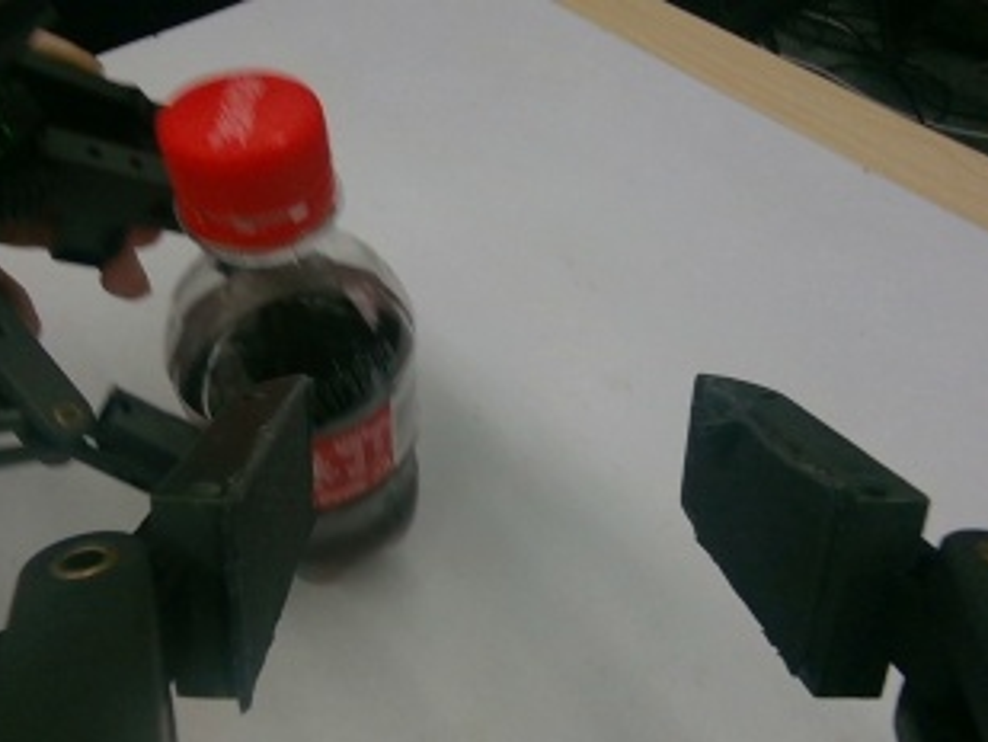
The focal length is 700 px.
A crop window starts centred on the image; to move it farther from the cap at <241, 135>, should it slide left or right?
Right
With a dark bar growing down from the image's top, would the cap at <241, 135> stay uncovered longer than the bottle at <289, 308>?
No
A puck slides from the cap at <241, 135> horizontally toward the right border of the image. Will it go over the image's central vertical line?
Yes
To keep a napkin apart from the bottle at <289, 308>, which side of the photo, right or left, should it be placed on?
Right
